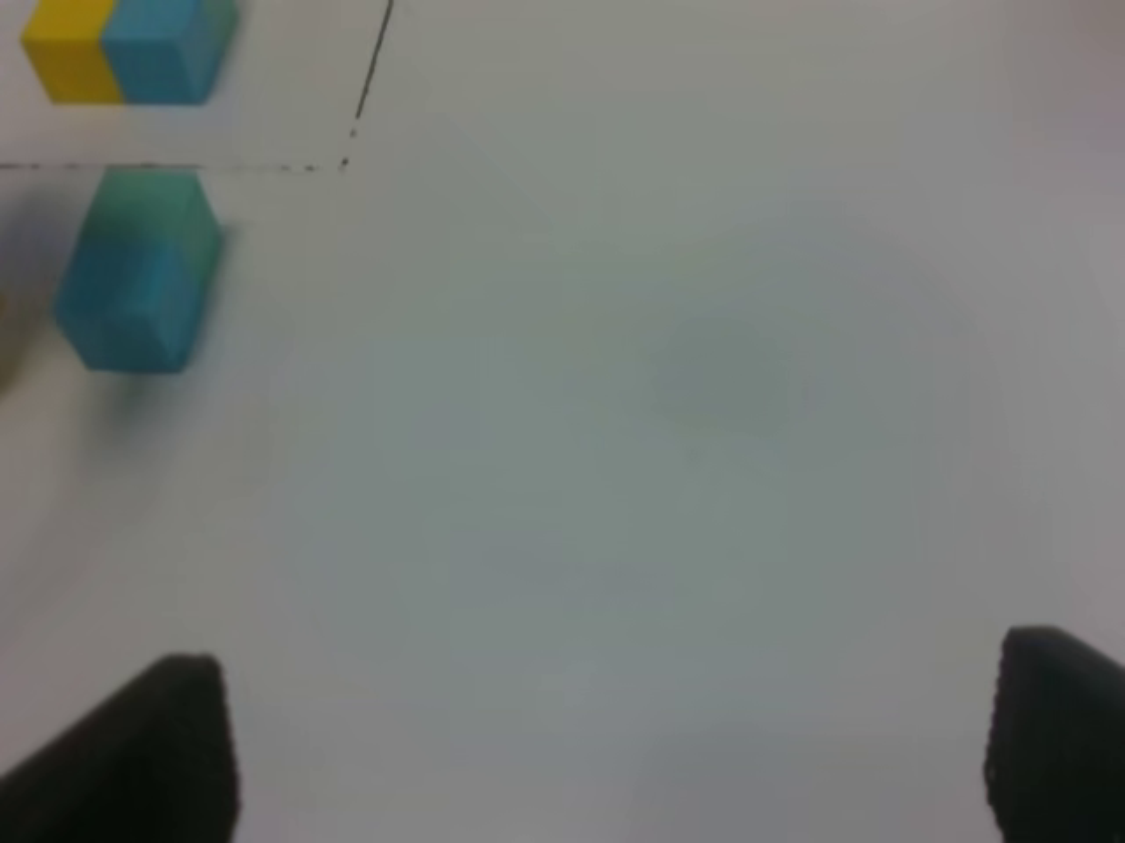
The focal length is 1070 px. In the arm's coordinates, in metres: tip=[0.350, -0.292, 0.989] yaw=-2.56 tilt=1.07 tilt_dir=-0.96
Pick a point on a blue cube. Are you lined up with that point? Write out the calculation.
Blue cube: at (134, 285)
Spot straight below the gripper: below the picture
Offset right in the picture ≈ -0.172 m
Offset up in the picture ≈ 0.257 m
Picture right, in the arm's axes = (cos(yaw), sin(yaw)) = (cos(-2.56), sin(-2.56)) = (-0.836, -0.549)
Picture up, in the arm's axes = (-sin(yaw), cos(yaw)) = (0.549, -0.836)
Move = offset right × picture right + offset up × picture up = -0.172 × (-0.836, -0.549) + 0.257 × (0.549, -0.836) = (0.285, -0.120) m
Target = tip + move = (0.350, -0.292) + (0.285, -0.120) = (0.635, -0.412) m
Length of the move = √(0.285² + (-0.120)²) = 0.309 m
Lined up (within 0.02 m)? 0.309 ≥ 0.02, so no
